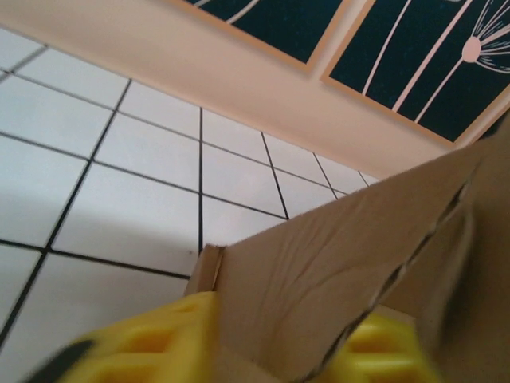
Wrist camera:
### I need to know whether the cardboard near (415, 245) is less than 3 centimetres from the hand's fingertips.
No.

